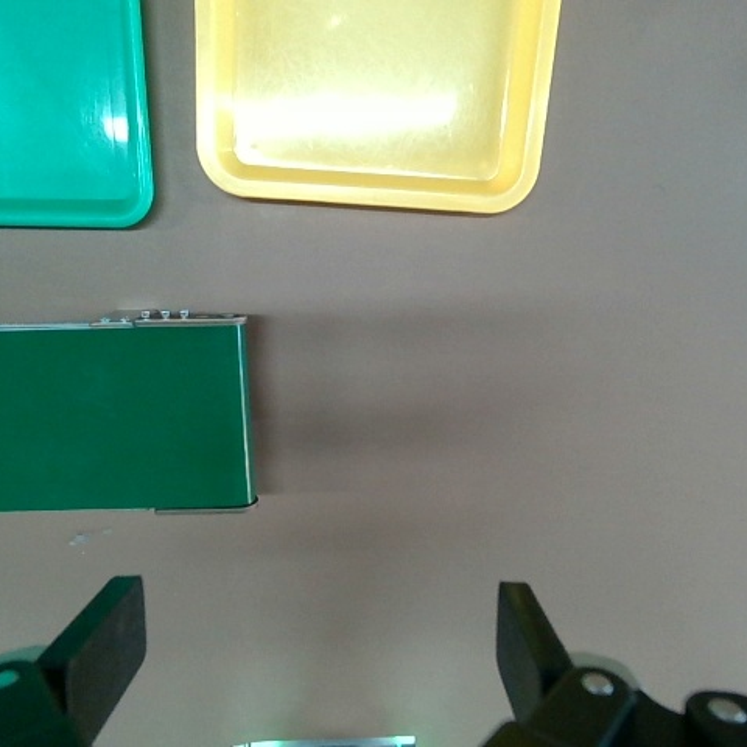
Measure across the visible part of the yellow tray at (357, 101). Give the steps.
Actual size ≈ 26.5 cm
Opposite edges: (196, 106), (545, 106)
Apparent size = 545 - 196 = 349 px
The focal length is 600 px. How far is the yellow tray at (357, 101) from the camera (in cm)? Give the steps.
Depth = focal length · actual size / apparent size = 600 · 26.5 / 349 = 45.6 cm
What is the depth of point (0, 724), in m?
0.094
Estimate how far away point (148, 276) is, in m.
0.507
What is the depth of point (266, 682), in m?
0.623
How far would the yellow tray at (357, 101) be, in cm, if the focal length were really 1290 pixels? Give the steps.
Depth = focal length · actual size / apparent size = 1290 · 26.5 / 349 = 98.0 cm
